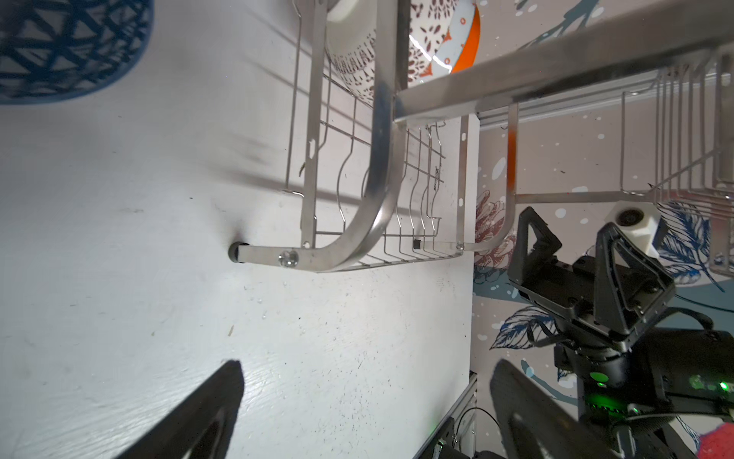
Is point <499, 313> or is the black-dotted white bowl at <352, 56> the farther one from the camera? point <499, 313>
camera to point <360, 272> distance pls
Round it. ~34cm
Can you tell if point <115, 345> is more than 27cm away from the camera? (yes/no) no
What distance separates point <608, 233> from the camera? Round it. ~21cm
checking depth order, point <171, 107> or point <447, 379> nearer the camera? point <171, 107>
